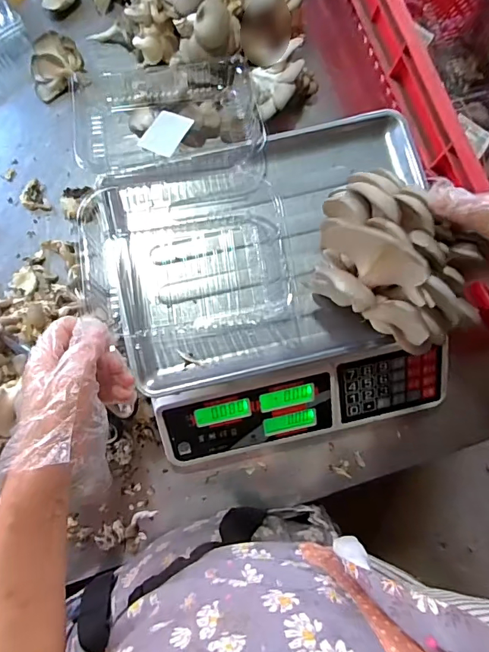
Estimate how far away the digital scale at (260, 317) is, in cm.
49.1
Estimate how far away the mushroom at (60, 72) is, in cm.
60.4
